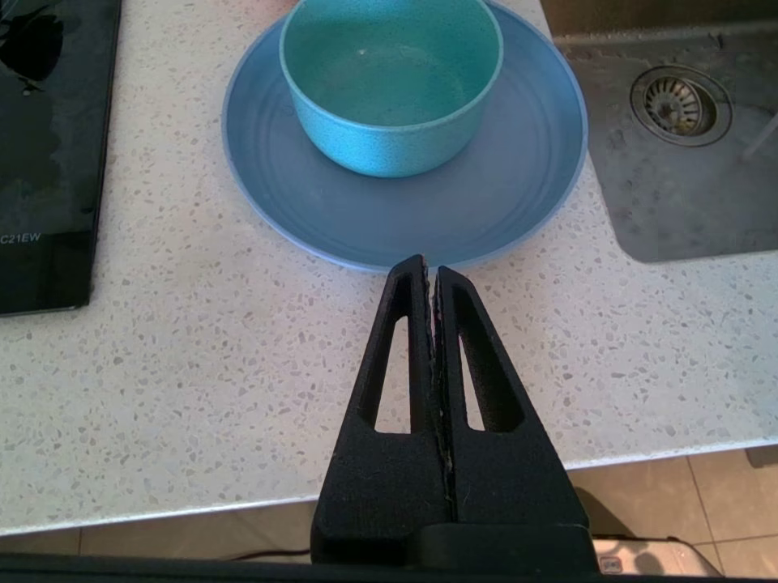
Relative to the camera, what is the 3D location of the drain strainer? Give three values in centimetres along the axes x right, y down, z forward.
(20.0, -13.1, 34.2)

